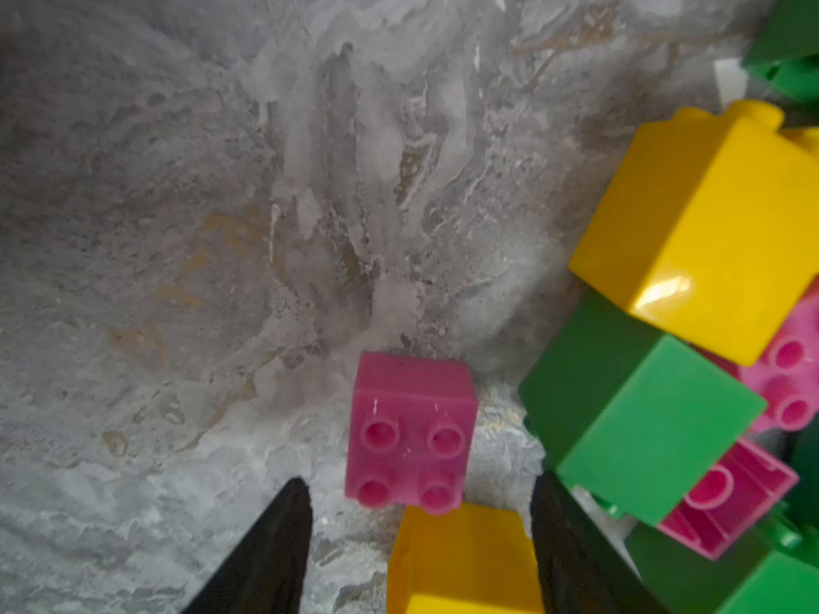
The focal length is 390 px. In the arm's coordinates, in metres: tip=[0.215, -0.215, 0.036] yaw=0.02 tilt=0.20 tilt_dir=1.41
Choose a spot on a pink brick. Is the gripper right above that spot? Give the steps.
Pink brick: at (411, 428)
Where the gripper would land: (413, 472)
Offset right in the picture ≈ 0.000 m
Offset up in the picture ≈ 0.012 m
Picture right, in the arm's axes = (cos(yaw), sin(yaw)) = (cos(0.02), sin(0.02)) = (1.000, 0.020)
Picture up, in the arm's axes = (-sin(yaw), cos(yaw)) = (-0.020, 1.000)
Move = offset right × picture right + offset up × picture up = 0.000 × (1.000, 0.020) + 0.012 × (-0.020, 1.000) = (0.000, 0.012) m
Target = tip + move = (0.215, -0.215) + (0.000, 0.012) = (0.215, -0.203) m
Distance to move = √(0.000² + 0.012²) = 0.012 m
Lined up (within 0.02 m)? 0.012 < 0.02, so yes
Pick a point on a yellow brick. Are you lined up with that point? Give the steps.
Yellow brick: at (462, 556)
Where the gripper would land: (413, 472)
Offset right in the picture ≈ 0.014 m
Offset up in the picture ≈ -0.030 m
Picture right, in the arm's axes = (cos(yaw), sin(yaw)) = (cos(0.02), sin(0.02)) = (1.000, 0.020)
Picture up, in the arm's axes = (-sin(yaw), cos(yaw)) = (-0.020, 1.000)
Move = offset right × picture right + offset up × picture up = 0.014 × (1.000, 0.020) + (-0.030) × (-0.020, 1.000) = (0.015, -0.030) m
Target = tip + move = (0.215, -0.215) + (0.015, -0.030) = (0.230, -0.245) m
Distance to move = √(0.015² + (-0.030)²) = 0.034 m
Lined up (within 0.02 m)? 0.034 ≥ 0.02, so no
